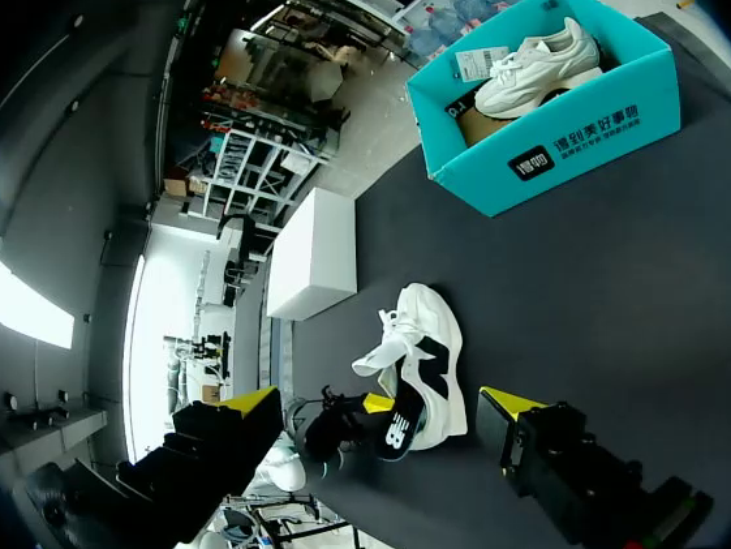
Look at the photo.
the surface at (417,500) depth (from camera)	0.40 m
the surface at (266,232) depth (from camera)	3.81 m
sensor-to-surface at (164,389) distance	1.25 m
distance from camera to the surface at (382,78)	2.76 m
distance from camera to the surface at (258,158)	3.86 m
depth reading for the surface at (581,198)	0.29 m
